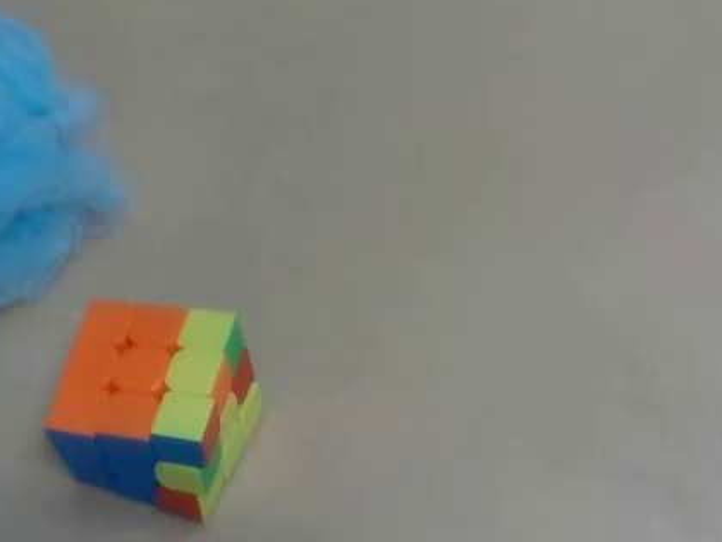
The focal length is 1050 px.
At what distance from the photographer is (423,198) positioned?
48.9 cm

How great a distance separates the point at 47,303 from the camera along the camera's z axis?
1.512 feet

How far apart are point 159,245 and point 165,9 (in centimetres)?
16.0

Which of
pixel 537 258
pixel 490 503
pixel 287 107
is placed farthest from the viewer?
pixel 287 107

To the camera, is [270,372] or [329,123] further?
[329,123]

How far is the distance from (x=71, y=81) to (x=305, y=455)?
24.5 centimetres

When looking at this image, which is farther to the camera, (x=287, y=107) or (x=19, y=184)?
(x=287, y=107)

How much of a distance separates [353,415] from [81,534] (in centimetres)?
11.1

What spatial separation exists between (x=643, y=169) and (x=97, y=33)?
0.29 meters

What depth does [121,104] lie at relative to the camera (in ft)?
1.75

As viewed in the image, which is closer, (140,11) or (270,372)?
(270,372)

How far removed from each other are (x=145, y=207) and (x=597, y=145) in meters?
0.21

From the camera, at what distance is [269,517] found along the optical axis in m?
0.39

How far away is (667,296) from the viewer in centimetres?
44.8

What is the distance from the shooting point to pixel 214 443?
37.1 cm

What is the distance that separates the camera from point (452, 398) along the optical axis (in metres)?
0.42

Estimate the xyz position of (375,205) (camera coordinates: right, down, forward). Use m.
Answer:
(0.007, -0.030, 0.488)

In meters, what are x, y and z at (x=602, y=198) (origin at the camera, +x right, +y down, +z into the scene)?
(0.111, -0.033, 0.484)

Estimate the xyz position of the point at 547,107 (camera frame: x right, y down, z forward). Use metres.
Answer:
(0.092, -0.080, 0.522)

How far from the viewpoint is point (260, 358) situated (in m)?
0.44

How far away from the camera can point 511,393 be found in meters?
0.42

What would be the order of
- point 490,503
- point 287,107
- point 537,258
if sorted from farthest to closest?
1. point 287,107
2. point 537,258
3. point 490,503

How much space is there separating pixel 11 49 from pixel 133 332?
13.8 cm
